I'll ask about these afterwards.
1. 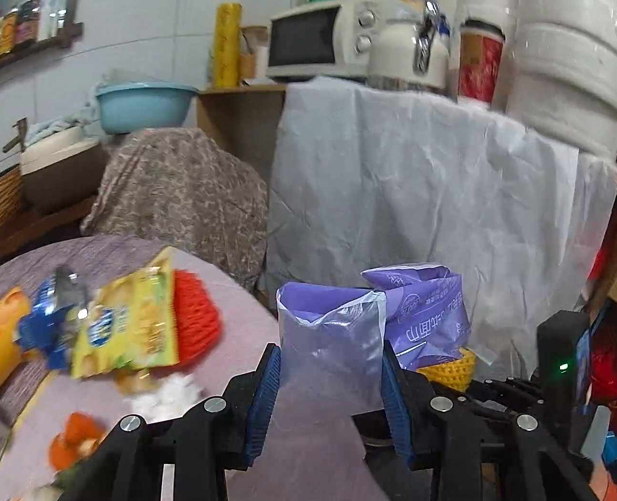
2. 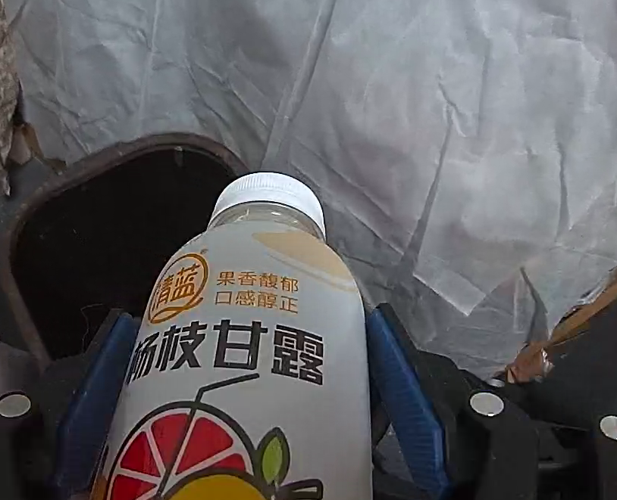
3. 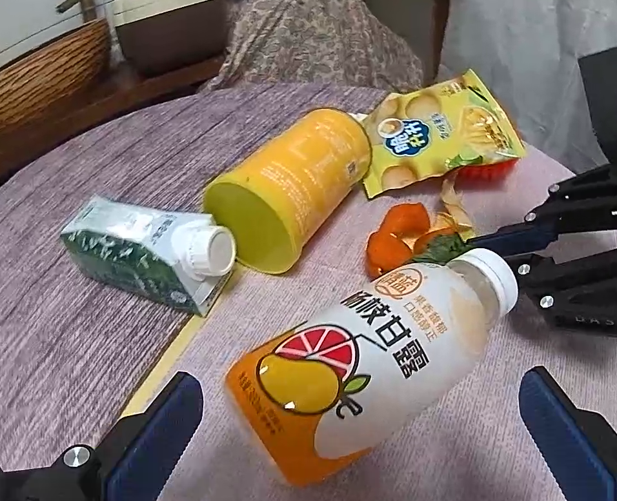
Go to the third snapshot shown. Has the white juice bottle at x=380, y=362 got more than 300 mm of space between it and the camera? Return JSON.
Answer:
{"value": false}
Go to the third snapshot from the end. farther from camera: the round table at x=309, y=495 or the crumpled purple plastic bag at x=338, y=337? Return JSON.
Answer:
{"value": "round table"}
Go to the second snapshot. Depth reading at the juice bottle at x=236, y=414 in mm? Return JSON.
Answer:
{"value_mm": 81}
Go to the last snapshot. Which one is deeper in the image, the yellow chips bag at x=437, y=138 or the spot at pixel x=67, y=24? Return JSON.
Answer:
{"value": "spot at pixel x=67, y=24"}
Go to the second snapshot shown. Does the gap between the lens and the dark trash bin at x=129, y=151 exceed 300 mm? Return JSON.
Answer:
{"value": true}
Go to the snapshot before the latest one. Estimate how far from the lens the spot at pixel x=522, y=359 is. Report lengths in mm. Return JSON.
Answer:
{"value_mm": 541}
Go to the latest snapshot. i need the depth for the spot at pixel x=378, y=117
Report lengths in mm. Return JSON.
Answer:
{"value_mm": 318}
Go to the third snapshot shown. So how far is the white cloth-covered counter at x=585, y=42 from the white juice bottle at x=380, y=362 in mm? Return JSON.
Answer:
{"value_mm": 693}
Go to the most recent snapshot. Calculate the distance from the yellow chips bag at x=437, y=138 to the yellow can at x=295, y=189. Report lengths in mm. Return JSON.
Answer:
{"value_mm": 132}
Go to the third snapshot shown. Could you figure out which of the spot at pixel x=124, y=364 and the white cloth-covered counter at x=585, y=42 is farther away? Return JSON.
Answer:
{"value": "white cloth-covered counter at x=585, y=42"}
